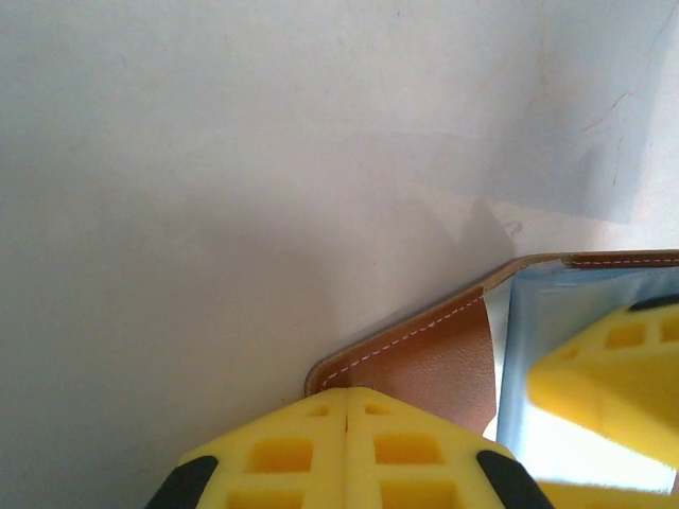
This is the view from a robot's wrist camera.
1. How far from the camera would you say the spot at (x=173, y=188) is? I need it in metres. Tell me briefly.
The spot at (x=173, y=188) sits 0.061 metres from the camera.
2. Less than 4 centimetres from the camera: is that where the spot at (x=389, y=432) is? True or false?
False.
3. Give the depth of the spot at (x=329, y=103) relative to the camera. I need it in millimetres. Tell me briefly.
Along the camera's viewing axis, the spot at (x=329, y=103) is 74 millimetres out.
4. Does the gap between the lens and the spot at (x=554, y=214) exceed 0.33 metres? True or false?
False.
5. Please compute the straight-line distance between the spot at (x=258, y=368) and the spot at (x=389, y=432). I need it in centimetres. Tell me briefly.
Measured point to point, the spot at (x=258, y=368) and the spot at (x=389, y=432) are 2.7 centimetres apart.
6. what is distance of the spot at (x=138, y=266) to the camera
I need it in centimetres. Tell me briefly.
The spot at (x=138, y=266) sits 6.1 centimetres from the camera.
